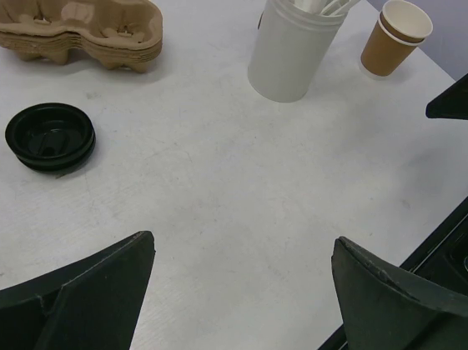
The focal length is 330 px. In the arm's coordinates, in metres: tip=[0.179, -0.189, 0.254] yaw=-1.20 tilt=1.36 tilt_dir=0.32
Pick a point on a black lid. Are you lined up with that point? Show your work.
Black lid: pixel (51, 135)
Going straight down, the gripper lands at: (197, 316)
Offset right in the picture ~ -0.198 m
Offset up in the picture ~ 0.199 m
Picture right, in the arm's axes = (cos(yaw), sin(yaw)) = (cos(-1.20), sin(-1.20)) = (0.362, -0.932)
Picture up, in the arm's axes = (-sin(yaw), cos(yaw)) = (0.932, 0.362)
Move = offset right * picture right + offset up * picture up = -0.198 * (0.362, -0.932) + 0.199 * (0.932, 0.362) = (0.114, 0.257) m
Goal = tip + move = (0.179, -0.189) + (0.114, 0.257) = (0.293, 0.068) m
Distance to move = sqrt(0.114**2 + 0.257**2) = 0.281 m
Lined up (within 0.02 m)? 0.281 >= 0.02, so no
